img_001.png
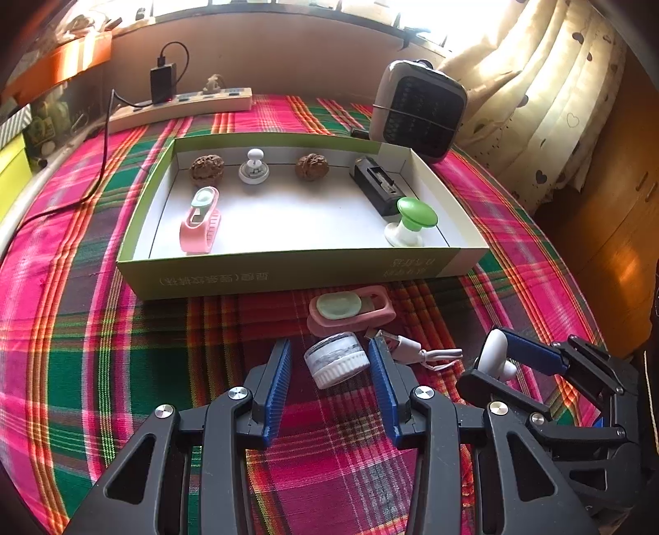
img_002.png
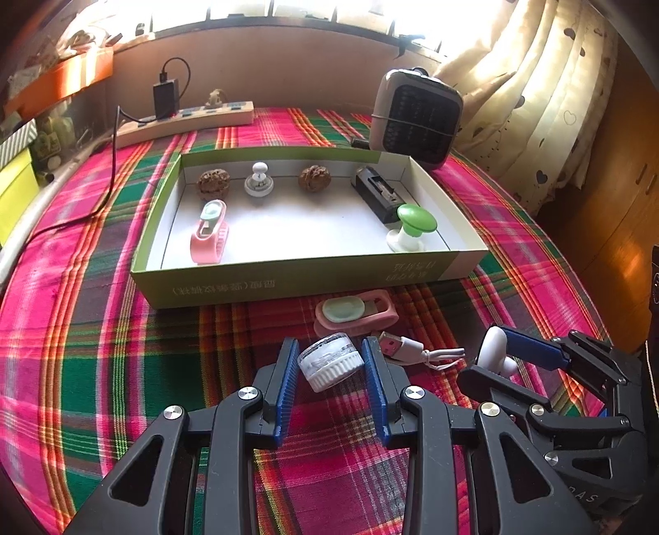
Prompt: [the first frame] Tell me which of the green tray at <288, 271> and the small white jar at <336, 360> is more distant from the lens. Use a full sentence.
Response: Of the green tray at <288, 271> and the small white jar at <336, 360>, the more remote from the camera is the green tray.

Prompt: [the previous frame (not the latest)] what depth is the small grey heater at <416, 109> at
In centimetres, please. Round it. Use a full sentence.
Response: The small grey heater at <416, 109> appears at a camera distance of 24 centimeters.

